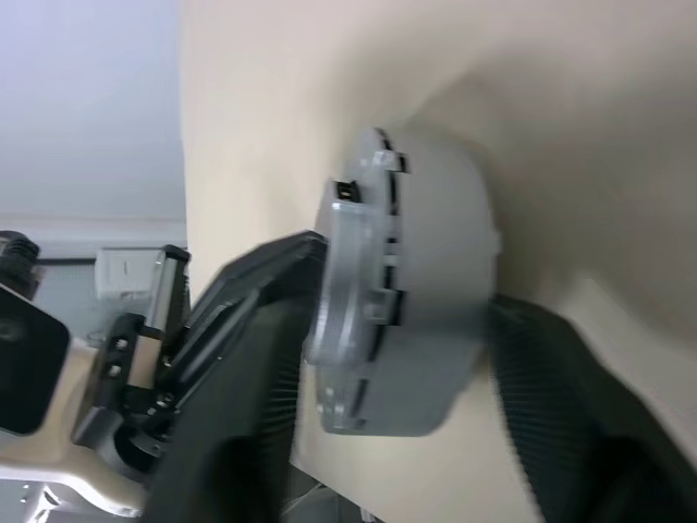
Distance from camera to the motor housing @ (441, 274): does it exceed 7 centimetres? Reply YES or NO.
YES
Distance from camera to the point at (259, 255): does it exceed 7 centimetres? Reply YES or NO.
YES
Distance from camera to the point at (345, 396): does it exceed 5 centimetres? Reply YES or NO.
YES
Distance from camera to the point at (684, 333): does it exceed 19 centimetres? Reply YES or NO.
NO
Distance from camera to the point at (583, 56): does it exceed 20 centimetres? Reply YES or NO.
NO
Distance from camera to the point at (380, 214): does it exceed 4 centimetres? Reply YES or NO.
YES
